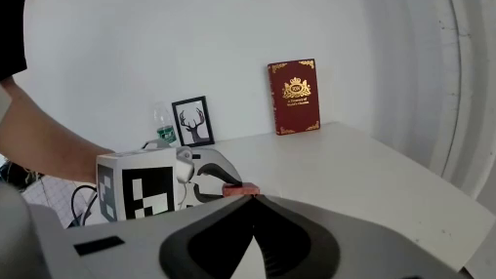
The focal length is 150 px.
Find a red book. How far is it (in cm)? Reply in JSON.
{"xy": [291, 80], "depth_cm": 51.0}
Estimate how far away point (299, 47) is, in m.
0.519
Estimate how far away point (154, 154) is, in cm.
11.2
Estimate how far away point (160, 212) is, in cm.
10.6
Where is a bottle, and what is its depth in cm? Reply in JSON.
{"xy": [163, 123], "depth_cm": 47.6}
